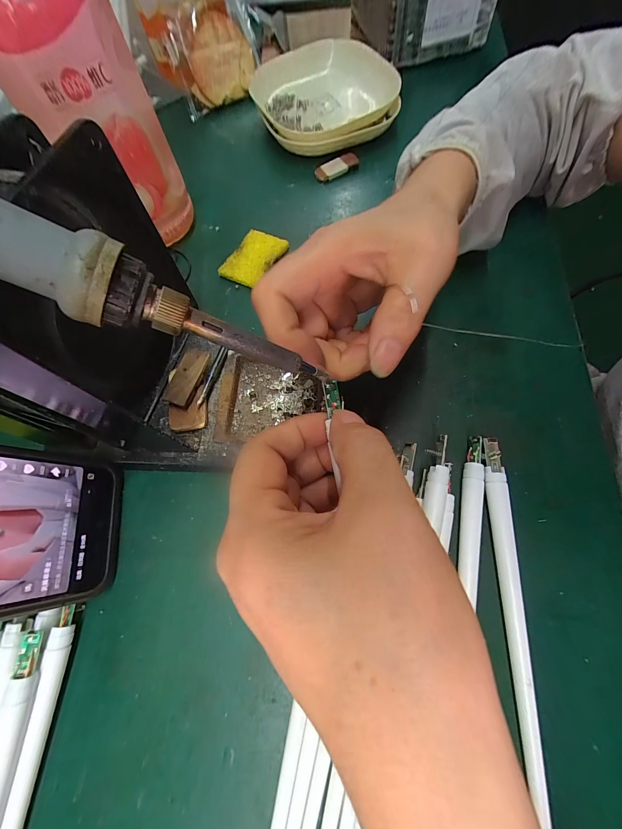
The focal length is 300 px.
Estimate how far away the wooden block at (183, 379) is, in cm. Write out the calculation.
Opposite edges: (201, 350), (172, 405)
Real size ~ 4.2 cm
Apparent size = sqrt((201 - 172)**2 + (405 - 350)**2) = 62 px
Depth = focal length * real size / apparent size = 300 * 4.2 / 62 = 20.3 cm
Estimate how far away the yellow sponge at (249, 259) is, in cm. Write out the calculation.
Opposite edges: (273, 235), (234, 282)
Real size ~ 5.4 cm
Apparent size = sqrt((273 - 234)**2 + (282 - 235)**2) = 61 px
Depth = focal length * real size / apparent size = 300 * 5.4 / 61 = 26.6 cm
